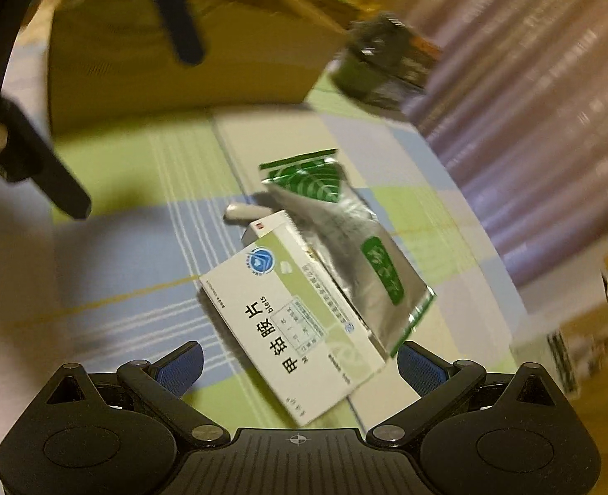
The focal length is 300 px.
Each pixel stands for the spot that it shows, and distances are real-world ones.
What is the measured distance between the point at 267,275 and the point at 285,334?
1.50 inches

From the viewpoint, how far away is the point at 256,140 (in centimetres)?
31.9

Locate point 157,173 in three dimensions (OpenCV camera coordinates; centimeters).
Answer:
(-12.2, -6.3, 23.3)

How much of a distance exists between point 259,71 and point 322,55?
3.56 inches

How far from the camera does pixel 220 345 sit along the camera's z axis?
7.49 inches

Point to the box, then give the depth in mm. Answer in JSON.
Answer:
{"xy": [299, 335], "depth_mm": 183}

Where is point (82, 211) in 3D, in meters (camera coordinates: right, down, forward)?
(-0.080, -0.015, 0.091)

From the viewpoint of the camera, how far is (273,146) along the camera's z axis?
32.7cm

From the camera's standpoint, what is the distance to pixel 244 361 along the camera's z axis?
193mm

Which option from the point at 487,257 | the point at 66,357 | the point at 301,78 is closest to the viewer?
the point at 66,357

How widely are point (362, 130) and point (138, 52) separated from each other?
0.354 m

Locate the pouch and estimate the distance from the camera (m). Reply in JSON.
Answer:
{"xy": [352, 248], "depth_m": 0.235}

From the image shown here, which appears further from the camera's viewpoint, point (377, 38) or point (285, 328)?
point (377, 38)

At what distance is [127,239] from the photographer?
0.192 m

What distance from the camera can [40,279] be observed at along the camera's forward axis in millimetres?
144

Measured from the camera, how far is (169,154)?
0.250 m

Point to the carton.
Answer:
(174,66)

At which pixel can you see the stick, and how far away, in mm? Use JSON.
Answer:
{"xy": [247, 211], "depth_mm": 255}

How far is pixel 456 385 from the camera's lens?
0.071 meters

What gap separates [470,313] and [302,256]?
29.5 cm

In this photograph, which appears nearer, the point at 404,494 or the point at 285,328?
the point at 404,494
